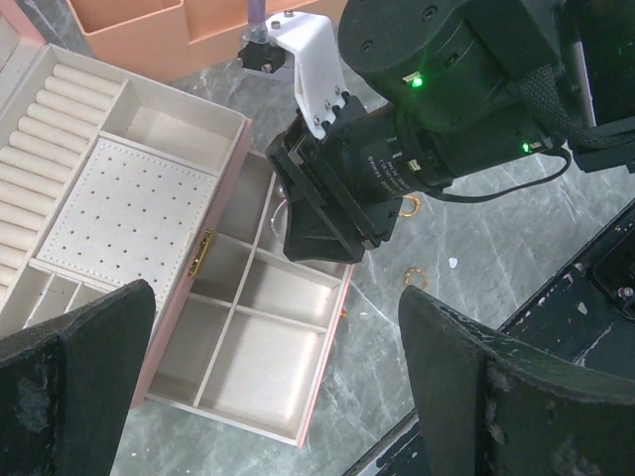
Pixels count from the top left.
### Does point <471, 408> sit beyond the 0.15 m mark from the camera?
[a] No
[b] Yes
a

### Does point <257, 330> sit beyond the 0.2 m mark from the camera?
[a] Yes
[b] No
a

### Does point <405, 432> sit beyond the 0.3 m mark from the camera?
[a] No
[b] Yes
b

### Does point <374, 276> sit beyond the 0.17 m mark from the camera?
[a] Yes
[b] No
a

